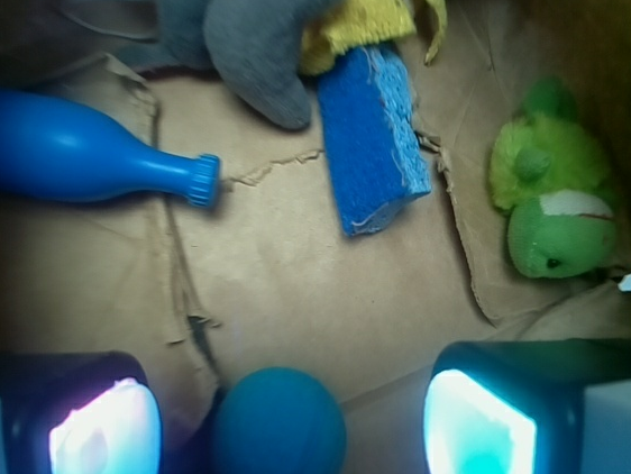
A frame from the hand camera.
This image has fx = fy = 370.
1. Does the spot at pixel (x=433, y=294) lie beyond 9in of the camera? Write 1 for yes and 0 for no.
0
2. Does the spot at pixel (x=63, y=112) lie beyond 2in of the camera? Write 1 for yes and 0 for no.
1
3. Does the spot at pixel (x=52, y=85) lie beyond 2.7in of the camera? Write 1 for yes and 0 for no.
1
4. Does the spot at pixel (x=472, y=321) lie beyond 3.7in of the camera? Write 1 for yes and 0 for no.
1
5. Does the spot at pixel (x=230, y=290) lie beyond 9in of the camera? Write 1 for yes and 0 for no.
0
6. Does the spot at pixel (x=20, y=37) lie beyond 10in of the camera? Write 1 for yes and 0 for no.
0
